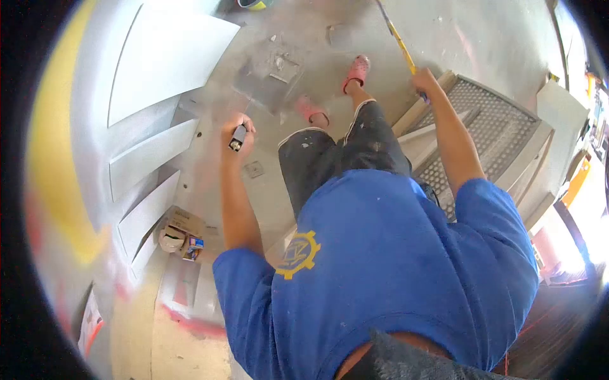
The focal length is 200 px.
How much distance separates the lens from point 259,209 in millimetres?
1506

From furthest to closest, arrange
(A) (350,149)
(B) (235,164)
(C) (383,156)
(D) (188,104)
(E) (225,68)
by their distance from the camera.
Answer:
(D) (188,104), (E) (225,68), (A) (350,149), (C) (383,156), (B) (235,164)

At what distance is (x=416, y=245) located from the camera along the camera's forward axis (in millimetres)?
200

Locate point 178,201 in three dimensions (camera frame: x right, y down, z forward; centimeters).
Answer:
(-131.4, 19.6, 140.5)

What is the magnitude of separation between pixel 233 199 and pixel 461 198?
423 mm

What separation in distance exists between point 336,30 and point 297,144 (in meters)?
0.763

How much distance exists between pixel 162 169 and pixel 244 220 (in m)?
1.244

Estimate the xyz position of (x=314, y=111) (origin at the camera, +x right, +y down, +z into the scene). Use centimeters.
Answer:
(-5.2, -40.7, 111.7)

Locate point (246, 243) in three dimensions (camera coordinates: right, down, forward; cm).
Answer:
(-16.8, 14.1, 39.0)

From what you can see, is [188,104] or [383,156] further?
[188,104]

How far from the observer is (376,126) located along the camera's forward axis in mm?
627

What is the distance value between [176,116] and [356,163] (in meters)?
1.220

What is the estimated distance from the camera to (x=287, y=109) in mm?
1068

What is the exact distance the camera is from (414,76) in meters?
0.457

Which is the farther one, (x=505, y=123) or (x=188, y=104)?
(x=188, y=104)

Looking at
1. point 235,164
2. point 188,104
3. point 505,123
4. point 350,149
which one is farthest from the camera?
point 188,104

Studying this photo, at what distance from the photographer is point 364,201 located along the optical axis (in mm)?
319

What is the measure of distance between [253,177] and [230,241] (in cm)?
106.9

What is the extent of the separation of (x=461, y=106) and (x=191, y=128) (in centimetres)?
172.5

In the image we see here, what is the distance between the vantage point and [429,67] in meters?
1.025

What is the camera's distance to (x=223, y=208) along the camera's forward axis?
0.371 meters

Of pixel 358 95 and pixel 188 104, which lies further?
pixel 188 104

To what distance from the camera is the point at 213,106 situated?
99.8 cm
